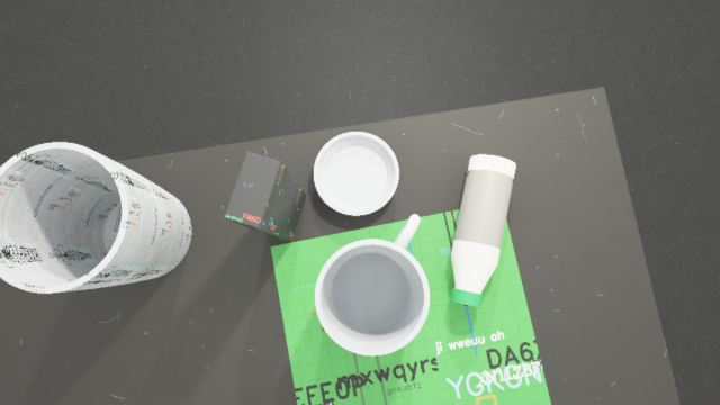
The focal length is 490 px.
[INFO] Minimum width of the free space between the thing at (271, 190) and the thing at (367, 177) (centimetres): 1.3
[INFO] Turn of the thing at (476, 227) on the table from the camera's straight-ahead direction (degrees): 16
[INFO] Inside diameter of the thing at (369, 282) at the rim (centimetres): 8.5
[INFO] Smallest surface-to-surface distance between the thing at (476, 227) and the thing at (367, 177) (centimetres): 6.8
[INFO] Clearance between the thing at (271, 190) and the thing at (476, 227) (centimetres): 16.0
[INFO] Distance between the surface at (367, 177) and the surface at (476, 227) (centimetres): 12.8
